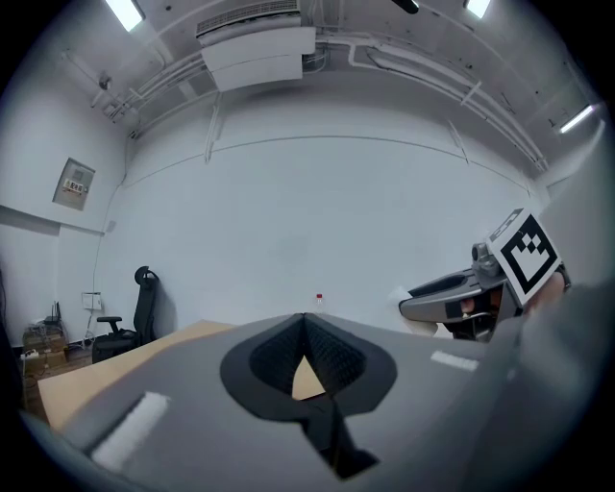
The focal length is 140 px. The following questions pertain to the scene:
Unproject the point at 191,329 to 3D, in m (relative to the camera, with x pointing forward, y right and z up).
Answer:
(0.683, -0.702, -0.524)

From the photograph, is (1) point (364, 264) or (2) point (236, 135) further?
(2) point (236, 135)

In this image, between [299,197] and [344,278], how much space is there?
0.608 meters

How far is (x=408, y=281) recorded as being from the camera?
0.847 meters

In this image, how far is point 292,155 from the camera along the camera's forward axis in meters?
1.014

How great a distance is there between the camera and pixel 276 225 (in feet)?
3.067

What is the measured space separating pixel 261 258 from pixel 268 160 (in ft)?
2.439

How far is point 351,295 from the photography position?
33.46 inches

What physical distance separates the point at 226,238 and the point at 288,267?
0.486 m

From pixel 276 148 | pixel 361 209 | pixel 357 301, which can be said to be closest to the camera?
pixel 357 301

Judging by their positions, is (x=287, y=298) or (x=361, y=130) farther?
(x=361, y=130)

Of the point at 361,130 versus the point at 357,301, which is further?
the point at 361,130

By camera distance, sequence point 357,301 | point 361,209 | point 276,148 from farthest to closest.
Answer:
point 276,148
point 361,209
point 357,301

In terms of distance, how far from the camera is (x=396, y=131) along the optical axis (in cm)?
104.1

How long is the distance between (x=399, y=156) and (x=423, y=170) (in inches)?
9.82

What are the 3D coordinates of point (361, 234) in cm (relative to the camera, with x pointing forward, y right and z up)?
(90.5, 36.6, 6.3)

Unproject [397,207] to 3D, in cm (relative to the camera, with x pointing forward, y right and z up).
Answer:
(92.6, 66.2, 27.1)

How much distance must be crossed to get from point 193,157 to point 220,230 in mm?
889

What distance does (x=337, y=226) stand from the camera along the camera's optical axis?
3.014ft

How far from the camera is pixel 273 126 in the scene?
108.5 centimetres

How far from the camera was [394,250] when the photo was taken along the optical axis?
2.893 feet

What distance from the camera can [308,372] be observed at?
0.441 m

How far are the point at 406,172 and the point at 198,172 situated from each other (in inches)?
69.86
